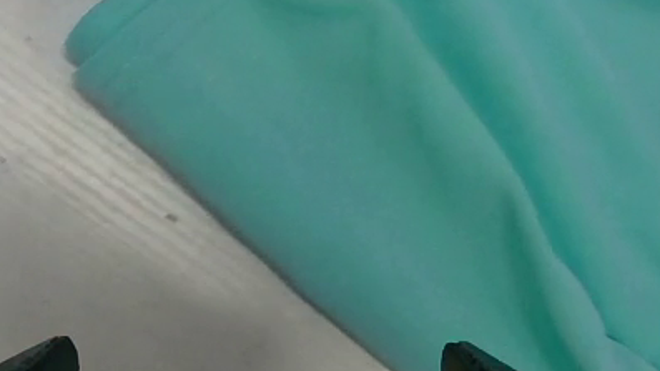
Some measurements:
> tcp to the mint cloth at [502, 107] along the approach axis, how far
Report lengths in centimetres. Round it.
About 13 centimetres.
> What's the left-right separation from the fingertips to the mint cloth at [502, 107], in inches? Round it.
It's 3 inches right.
